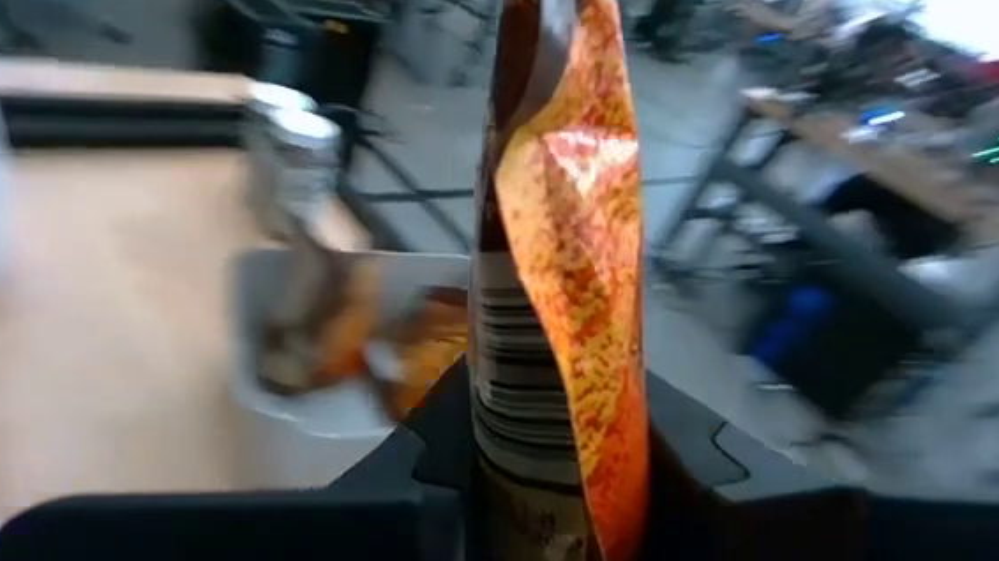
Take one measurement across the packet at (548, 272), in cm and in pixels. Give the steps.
Real size ≈ 2.0 cm
Opposite edges: (472, 275), (640, 270)
Size in pixels = sqrt((640 - 472)^2 + (275 - 270)^2) = 168 px
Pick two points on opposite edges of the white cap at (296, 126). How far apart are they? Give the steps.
Real size ≈ 5.4 cm
Opposite edges: (271, 118), (336, 140)
Size in pixels = sqrt((336 - 271)^2 + (140 - 118)^2) = 69 px
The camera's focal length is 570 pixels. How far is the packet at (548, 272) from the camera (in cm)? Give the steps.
Distance from the camera = focal length * real size / size in pixels = 570 * 2.0 / 168 = 6.8 cm
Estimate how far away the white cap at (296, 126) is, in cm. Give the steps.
Distance from the camera = focal length * real size / size in pixels = 570 * 5.4 / 69 = 44.6 cm
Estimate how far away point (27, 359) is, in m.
0.34
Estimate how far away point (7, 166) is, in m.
0.47
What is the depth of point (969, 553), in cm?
3.6
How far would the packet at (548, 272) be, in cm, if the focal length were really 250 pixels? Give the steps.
Distance from the camera = focal length * real size / size in pixels = 250 * 2.0 / 168 = 3.0 cm
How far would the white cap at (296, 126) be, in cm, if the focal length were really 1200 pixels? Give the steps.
Distance from the camera = focal length * real size / size in pixels = 1200 * 5.4 / 69 = 93.9 cm
